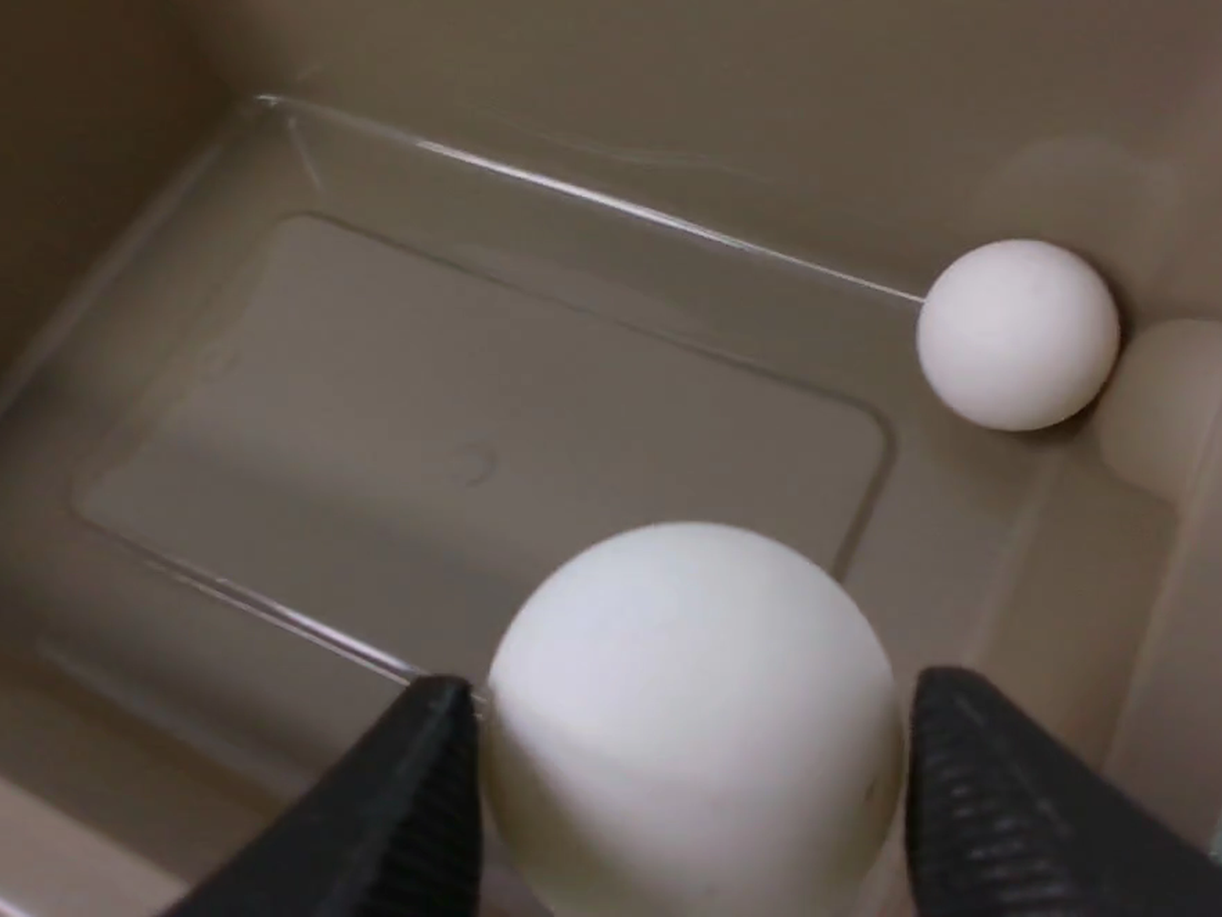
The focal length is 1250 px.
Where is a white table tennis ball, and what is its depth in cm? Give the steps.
Location: (697, 714)
Endpoints: (489, 720), (901, 720)
Size in the image = 901 - 489 = 412 px
Physical size ≈ 3.5 cm
Depth = focal length · physical size / size in the image = 1250 · 3.5 / 412 = 10.6 cm
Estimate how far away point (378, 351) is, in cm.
30.0
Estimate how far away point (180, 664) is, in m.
0.263
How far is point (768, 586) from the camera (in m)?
0.105
